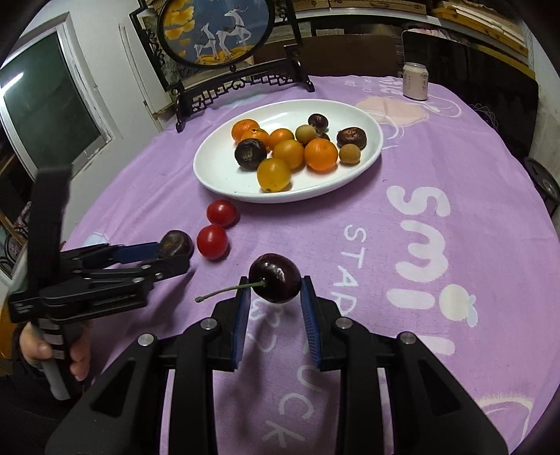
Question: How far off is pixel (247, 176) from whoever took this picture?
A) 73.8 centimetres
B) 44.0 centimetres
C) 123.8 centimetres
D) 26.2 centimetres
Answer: D)

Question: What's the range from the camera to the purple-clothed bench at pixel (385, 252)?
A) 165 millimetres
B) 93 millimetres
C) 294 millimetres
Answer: A)

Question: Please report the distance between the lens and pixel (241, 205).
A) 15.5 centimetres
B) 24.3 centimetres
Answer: B)

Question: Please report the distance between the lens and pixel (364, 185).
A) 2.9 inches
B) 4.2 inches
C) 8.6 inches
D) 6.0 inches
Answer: C)

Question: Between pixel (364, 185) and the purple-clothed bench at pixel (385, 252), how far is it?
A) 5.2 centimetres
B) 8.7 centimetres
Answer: B)

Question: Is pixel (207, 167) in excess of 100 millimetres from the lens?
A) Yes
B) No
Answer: A)

